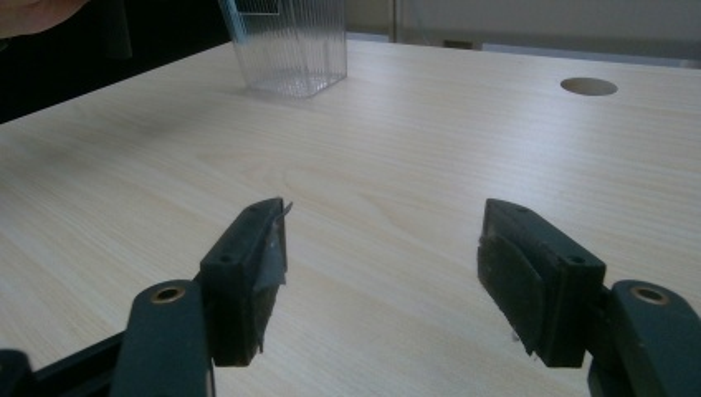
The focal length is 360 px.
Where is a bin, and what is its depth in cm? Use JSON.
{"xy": [290, 50], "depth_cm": 36.3}
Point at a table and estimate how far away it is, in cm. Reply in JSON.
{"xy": [397, 149], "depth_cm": 29.3}
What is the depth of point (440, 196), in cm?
24.2
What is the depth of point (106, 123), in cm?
38.4
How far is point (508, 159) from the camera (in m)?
0.269
